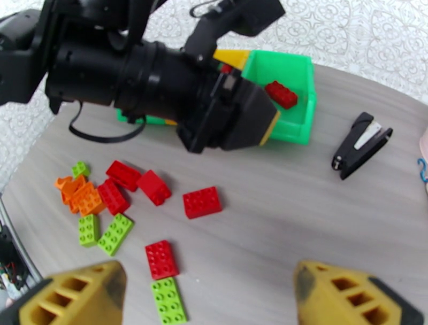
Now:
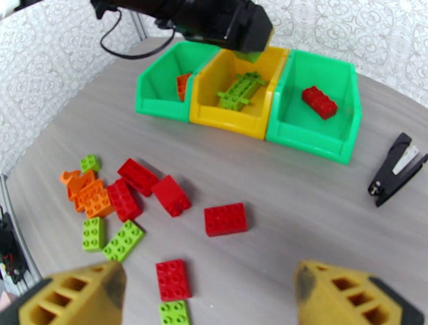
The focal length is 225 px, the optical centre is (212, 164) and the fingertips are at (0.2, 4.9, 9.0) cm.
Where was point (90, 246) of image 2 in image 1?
[86, 240]
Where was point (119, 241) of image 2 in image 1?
[111, 232]
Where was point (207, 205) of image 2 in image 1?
[185, 192]
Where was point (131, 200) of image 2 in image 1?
[119, 196]
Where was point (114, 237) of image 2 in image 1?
[107, 229]
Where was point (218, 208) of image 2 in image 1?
[194, 193]
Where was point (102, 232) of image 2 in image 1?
[96, 226]
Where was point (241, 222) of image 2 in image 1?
[215, 203]
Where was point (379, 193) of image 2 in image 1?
[342, 167]
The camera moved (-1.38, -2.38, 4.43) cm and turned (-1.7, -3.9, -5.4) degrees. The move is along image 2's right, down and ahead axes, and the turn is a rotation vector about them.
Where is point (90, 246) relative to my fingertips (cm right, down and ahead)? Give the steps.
Same point in image 1: (86, 240)
Lens distortion: too large to triangulate
Estimated depth: about 26.1 cm
Right of the camera: about -17.0 cm
Down from the camera: about 11.5 cm
Offset = (right, down, depth) - fingertips = (-17.0, 11.5, 26.1) - (0.2, 4.9, 9.0) = (-17.2, 6.6, 17.1) cm
Would closing now pinch that exact spot? no
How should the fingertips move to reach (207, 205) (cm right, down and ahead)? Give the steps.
Same point in image 1: (185, 192)
Lens distortion: small
Corrected for the turn = (185, 192) rotated by (1.7, 3.9, 5.4) degrees = (198, 183)
Disparity in y = 183 - 205 = -22 px
Pixels from centre = 183 - 164 = 19 px
Depth = (focal length * move down - pixels from centre * move ahead) / disparity = (225 * (-2.38) - 19 * 4.43) / (-22) = (-535.5 - 84.17) / (-22) = -619.67 / (-22) = 28.2 cm
Right of the camera = (x - centre x) * depth / focal length = (207 - 212) * 28.2 / 225 = -0.6 cm
Down from the camera = (y - centre y) * depth / focal length = (205 - 164) * 28.2 / 225 = 5.1 cm
Offset = (right, down, depth) - fingertips = (-0.6, 5.1, 28.2) - (0.2, 4.9, 9.0) = (-0.8, 0.2, 19.2) cm
Would closing now pinch that exact spot? no
